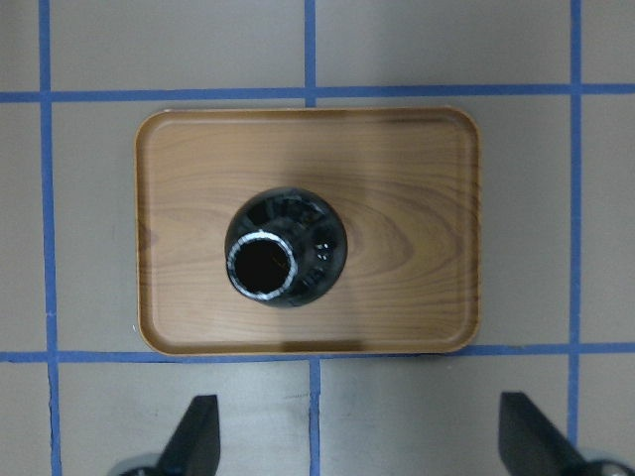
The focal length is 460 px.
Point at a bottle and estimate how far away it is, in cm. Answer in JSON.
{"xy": [285, 240], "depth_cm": 22.8}
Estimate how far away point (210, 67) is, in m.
0.418
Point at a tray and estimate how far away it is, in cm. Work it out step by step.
Position in the image: (395, 171)
Edges: (137, 233), (479, 229)
Size in the image = √((479 − 137)² + (233 − 229)²) = 342 px
Actual size ≈ 31.4 cm
Depth = focal length × actual size ÷ size in the image = 460 × 31.4 ÷ 342 = 42.2 cm
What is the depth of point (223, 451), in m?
0.431
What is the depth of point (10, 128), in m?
0.419
